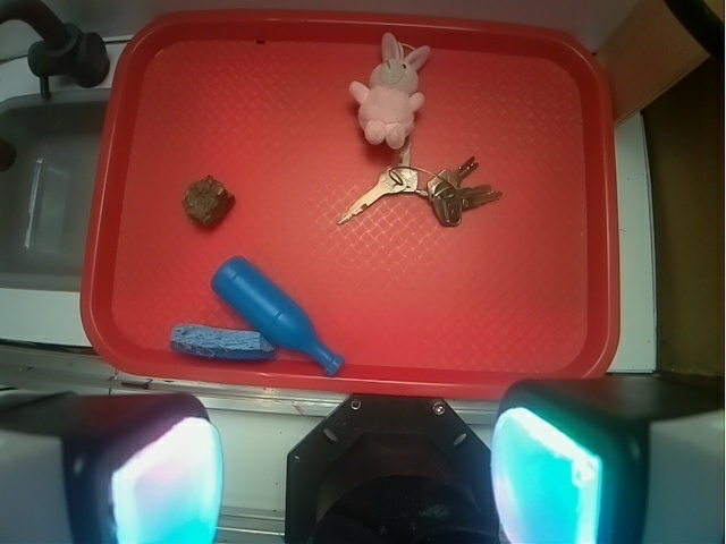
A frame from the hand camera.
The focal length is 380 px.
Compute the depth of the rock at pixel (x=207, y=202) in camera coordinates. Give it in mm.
Maybe 280 mm.
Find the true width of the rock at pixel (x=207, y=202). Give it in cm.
It measures about 4 cm.
